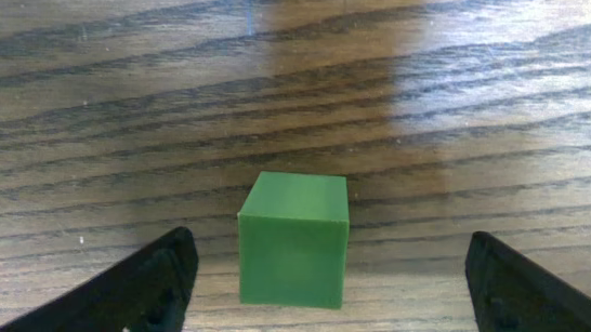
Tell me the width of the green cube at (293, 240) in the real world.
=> 2.5 cm
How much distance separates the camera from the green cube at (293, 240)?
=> 8.1 cm
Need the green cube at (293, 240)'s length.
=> 3.6 cm
